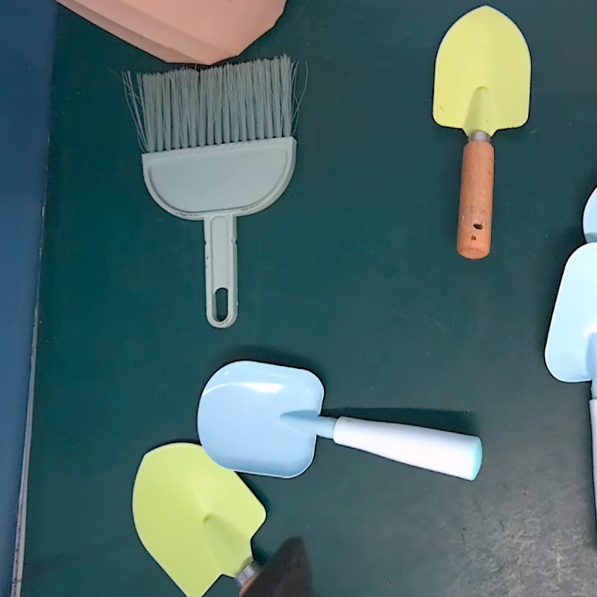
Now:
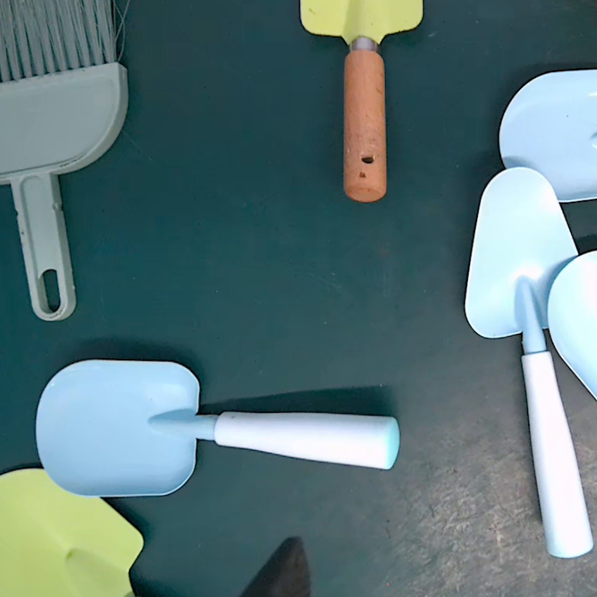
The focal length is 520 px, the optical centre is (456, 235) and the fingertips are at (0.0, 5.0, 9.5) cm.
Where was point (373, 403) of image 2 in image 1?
[461, 424]
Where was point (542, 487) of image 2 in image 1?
out of view
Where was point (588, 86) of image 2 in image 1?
out of view
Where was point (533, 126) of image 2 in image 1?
out of view
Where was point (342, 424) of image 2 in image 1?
[437, 438]
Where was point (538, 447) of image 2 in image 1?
out of view
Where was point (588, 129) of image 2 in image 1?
out of view
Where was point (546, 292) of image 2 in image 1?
out of view
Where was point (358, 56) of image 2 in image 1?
[475, 145]
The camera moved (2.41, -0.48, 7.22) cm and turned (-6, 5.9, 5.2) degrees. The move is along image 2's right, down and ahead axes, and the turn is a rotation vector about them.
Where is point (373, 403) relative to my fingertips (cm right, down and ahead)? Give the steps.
In image 1: (461, 424)
Lens distortion: small
Corrected for the turn = (461, 424) rotated by (6, -5.9, -5.2) degrees = (422, 366)
Shift in x = 422 - 373 = 49 px
Pixels from centre = 422 - 456 = -34 px
Depth = (focal length * move right - pixels from centre * move ahead) / shift = (520 * 2.41 - (-34) * 7.22) / 49 = (1253.2 - (-245.48)) / 49 = 1498.68 / 49 = 30.6 cm
Right of the camera ≈ -4.9 cm
Down from the camera ≈ 9.2 cm
Offset = (right, down, depth) - fingertips = (-4.9, 9.2, 30.6) - (0.0, 5.0, 9.5) = (-4.9, 4.2, 21.1) cm
Between the fingers? no
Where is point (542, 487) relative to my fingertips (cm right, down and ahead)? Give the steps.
In image 1: out of view, so can't triangulate
Depth by eye ≈ 28.7 cm
Right of the camera ≈ 4.7 cm
Down from the camera ≈ 13.0 cm
Offset = (right, down, depth) - fingertips = (4.7, 13.0, 28.7) - (0.0, 5.0, 9.5) = (4.7, 8.0, 19.2) cm
Between the fingers? no
